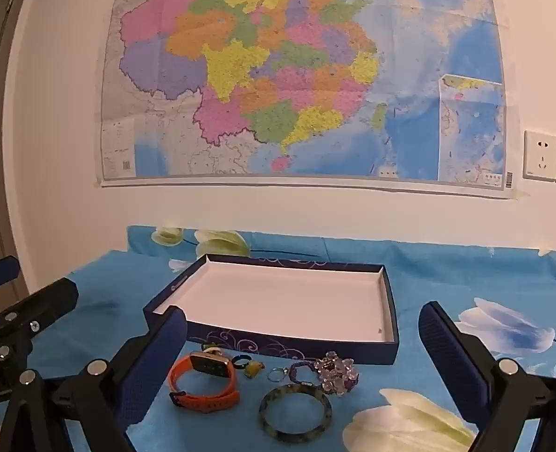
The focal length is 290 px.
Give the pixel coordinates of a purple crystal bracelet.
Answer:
(337, 372)

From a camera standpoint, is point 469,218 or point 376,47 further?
point 469,218

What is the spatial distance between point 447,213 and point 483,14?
395mm

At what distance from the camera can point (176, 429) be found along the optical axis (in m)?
0.187

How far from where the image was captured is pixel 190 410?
20.9 centimetres

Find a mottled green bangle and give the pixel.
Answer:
[295, 414]

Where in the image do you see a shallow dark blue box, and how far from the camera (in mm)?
(286, 344), 273 mm

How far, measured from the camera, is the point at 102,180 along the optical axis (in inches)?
25.74

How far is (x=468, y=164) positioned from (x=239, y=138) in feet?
1.356

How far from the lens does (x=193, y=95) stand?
1.695ft

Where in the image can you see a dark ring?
(240, 361)

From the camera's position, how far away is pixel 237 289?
0.422 m

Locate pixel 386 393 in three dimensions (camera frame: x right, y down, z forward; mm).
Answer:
(97, 155, 217)

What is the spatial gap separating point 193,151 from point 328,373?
0.476 metres

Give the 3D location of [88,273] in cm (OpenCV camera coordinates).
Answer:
(-36.9, 9.0, 46.2)

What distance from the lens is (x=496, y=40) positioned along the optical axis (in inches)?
12.53

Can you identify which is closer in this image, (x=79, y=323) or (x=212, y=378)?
(x=212, y=378)

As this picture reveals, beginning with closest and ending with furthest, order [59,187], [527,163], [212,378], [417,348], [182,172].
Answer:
[212,378], [417,348], [527,163], [182,172], [59,187]

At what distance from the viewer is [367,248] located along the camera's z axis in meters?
0.477

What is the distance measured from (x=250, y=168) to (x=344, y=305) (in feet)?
0.978

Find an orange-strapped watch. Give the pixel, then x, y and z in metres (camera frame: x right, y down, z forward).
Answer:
[204, 381], at (-0.075, 0.152, 0.247)

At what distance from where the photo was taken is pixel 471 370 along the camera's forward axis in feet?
0.198

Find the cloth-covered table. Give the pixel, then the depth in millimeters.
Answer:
(510, 297), 325 millimeters
